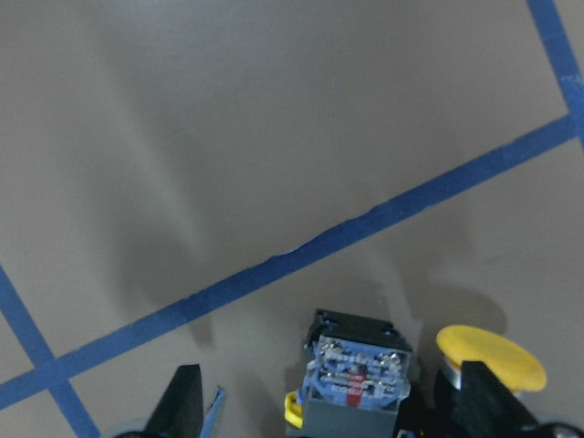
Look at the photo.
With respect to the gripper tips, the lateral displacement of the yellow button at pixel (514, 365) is 6.4cm right.
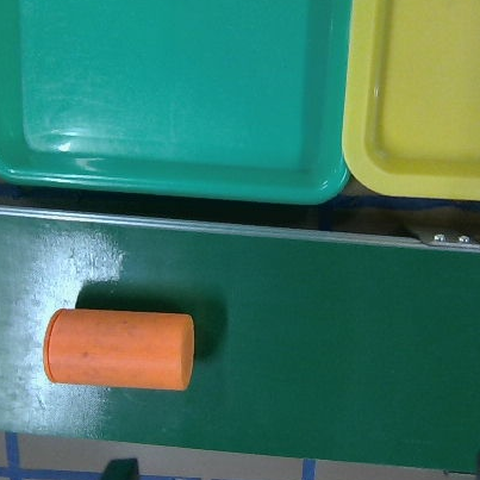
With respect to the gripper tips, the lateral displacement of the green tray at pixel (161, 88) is 8.2cm left.
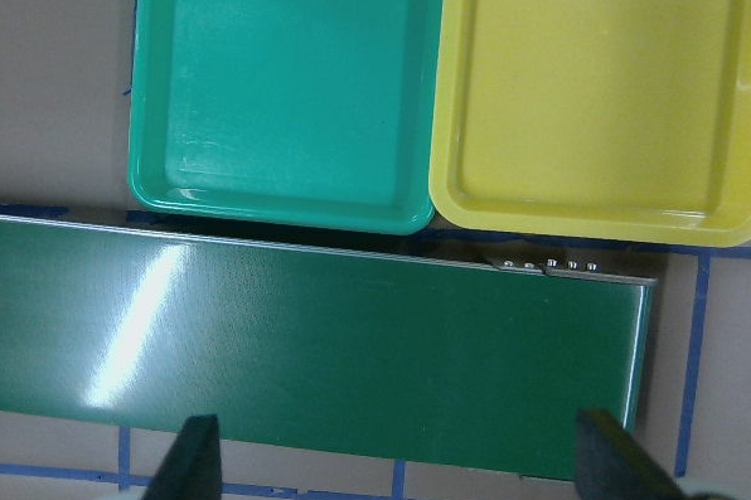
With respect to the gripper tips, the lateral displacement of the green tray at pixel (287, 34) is 6.4cm left.
